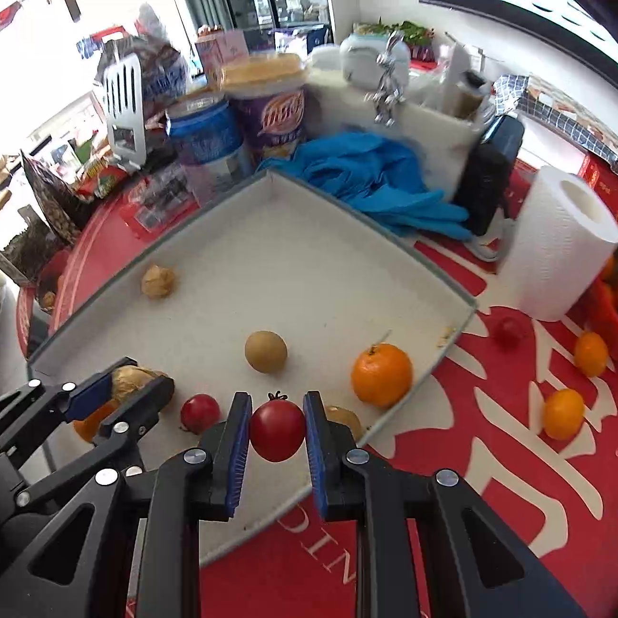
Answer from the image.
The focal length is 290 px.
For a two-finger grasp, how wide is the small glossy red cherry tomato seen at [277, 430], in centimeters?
2.3 centimeters.
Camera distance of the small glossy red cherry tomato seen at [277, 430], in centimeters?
10.5 centimeters.
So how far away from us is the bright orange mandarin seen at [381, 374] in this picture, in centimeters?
14.3 centimeters.
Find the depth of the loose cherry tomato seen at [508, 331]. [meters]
0.157 meters.
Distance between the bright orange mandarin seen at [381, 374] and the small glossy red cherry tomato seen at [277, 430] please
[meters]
0.067 meters.
